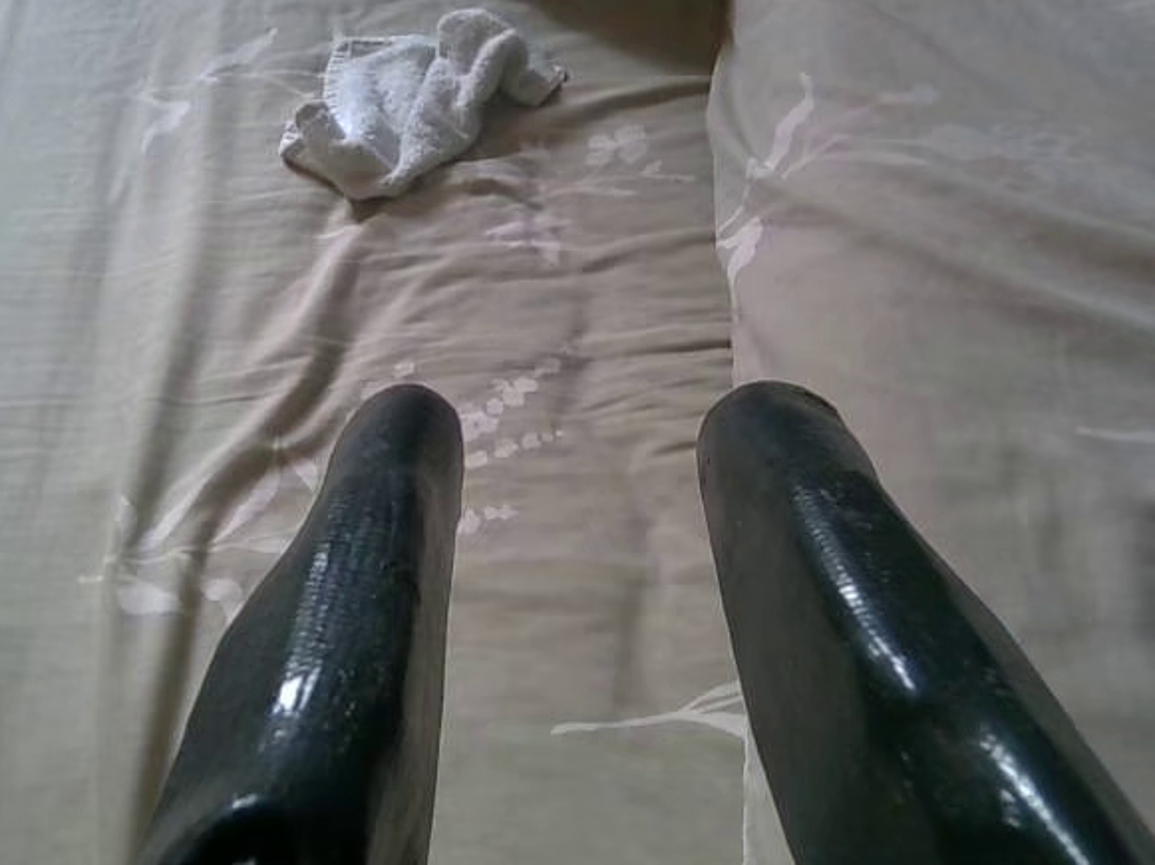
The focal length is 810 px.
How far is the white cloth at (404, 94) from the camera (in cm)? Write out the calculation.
Actual span: about 17.9 cm
Edge pixels: (294, 165), (511, 27)
Span in pixels = sqrt((511 - 294)^2 + (165 - 27)^2) = 257 px
Depth = focal length * actual span / span in pixels = 810 * 17.9 / 257 = 56.4 cm
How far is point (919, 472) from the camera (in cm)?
27.0
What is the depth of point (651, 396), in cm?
43.4
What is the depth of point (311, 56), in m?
0.620
